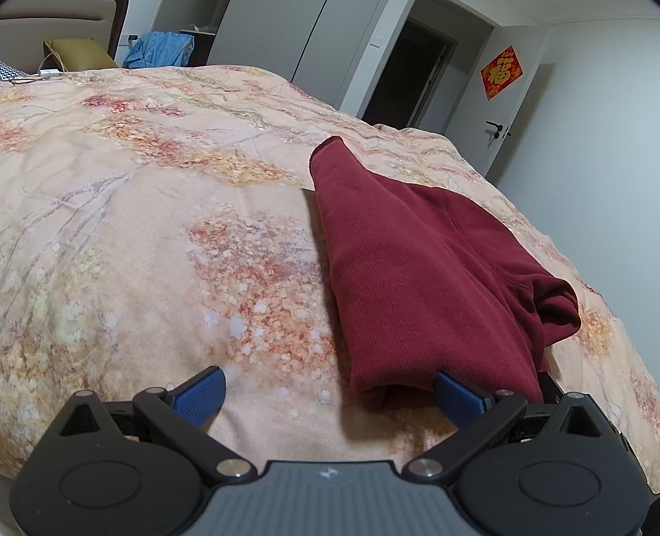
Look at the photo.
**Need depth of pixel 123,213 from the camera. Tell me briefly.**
It's roughly 19.2cm from the lens.

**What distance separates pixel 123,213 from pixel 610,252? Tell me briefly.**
Straight line: 203.4cm.

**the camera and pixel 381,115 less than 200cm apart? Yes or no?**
no

